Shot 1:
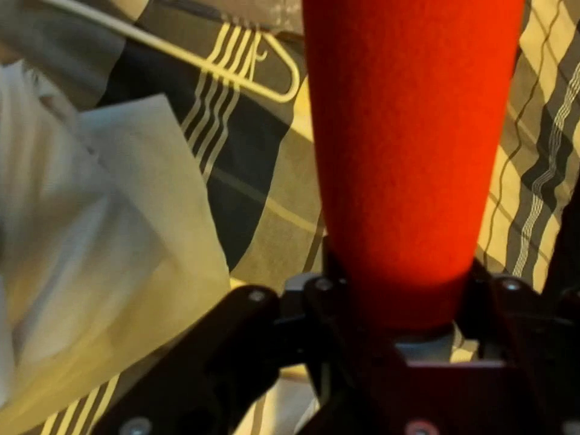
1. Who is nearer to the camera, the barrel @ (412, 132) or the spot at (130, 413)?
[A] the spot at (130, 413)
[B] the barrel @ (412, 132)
A
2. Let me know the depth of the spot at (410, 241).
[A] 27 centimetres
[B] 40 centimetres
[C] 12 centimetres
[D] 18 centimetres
C
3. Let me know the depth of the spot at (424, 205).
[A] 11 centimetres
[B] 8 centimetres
A
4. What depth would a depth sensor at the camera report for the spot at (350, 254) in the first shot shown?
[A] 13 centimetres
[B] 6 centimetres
A
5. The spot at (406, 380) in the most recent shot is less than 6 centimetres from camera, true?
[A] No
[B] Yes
A
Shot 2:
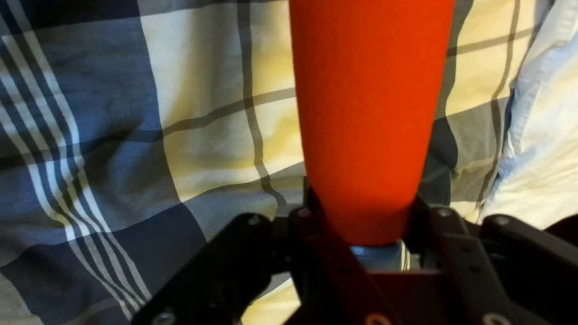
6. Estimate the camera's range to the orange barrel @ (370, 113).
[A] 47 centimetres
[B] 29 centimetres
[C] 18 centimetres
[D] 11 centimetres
D
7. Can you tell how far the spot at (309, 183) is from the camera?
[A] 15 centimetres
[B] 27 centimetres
A
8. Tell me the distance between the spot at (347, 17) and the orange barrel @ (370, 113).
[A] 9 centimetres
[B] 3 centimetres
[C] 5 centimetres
B
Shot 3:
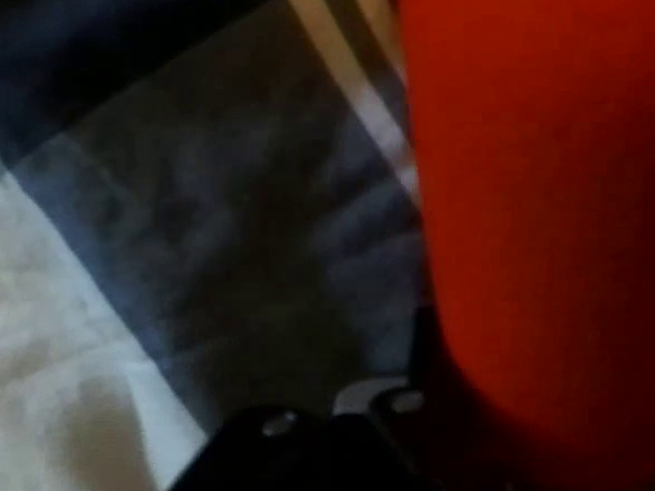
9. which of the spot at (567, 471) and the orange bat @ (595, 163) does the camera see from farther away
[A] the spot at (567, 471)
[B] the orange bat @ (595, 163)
A
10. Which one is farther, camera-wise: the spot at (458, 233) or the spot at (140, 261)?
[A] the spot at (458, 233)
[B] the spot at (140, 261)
B
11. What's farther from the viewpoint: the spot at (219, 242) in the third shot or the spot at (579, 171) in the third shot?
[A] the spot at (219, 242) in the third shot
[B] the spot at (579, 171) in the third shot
A
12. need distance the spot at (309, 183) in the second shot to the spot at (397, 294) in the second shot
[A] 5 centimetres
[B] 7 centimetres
B
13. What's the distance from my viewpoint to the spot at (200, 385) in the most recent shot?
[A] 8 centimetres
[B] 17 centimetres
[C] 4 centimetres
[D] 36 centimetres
B
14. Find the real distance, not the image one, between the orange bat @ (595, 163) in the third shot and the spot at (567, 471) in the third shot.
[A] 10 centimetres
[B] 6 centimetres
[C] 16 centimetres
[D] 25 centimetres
B
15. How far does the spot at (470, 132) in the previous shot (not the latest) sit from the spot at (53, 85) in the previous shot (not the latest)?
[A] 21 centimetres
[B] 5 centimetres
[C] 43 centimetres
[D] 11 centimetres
C
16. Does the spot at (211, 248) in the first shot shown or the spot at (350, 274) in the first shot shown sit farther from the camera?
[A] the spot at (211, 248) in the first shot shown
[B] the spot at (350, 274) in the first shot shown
A
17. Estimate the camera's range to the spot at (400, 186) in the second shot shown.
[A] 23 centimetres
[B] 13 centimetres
B
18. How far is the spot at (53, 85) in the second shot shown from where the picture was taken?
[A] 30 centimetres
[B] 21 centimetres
B
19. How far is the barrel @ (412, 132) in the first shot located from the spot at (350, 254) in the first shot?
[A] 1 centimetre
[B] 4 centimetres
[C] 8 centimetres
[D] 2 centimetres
B
